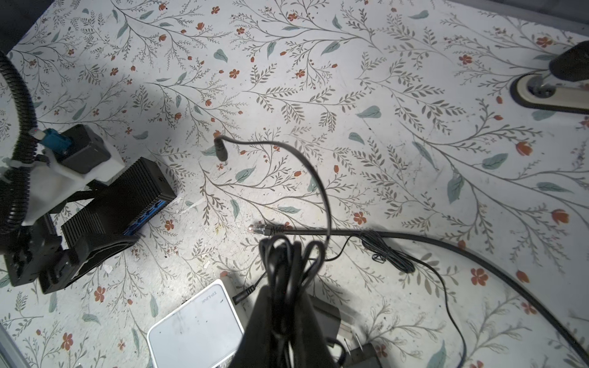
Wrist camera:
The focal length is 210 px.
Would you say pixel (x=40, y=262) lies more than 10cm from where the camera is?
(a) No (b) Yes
b
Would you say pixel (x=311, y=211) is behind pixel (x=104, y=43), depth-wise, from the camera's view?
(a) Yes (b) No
b
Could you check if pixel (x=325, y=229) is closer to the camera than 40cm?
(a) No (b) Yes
b
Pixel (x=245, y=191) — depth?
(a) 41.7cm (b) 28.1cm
b
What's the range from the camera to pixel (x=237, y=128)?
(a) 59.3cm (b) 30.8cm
b
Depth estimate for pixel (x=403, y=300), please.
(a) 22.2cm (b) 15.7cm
a
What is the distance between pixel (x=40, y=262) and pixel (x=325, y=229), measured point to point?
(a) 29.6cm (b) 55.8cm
a
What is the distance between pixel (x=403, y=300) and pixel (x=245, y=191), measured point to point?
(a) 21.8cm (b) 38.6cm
a
